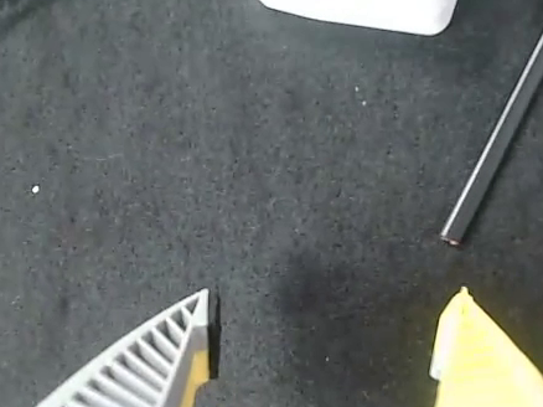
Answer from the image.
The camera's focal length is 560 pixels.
point (26, 370) → point (541, 143) length (mm): 144
point (541, 143) distance from viewpoint (mm): 127
point (130, 81) / point (536, 331) distance (mm): 119
more distant of point (195, 163) / point (536, 331): point (195, 163)
range to point (26, 370) (mm): 155
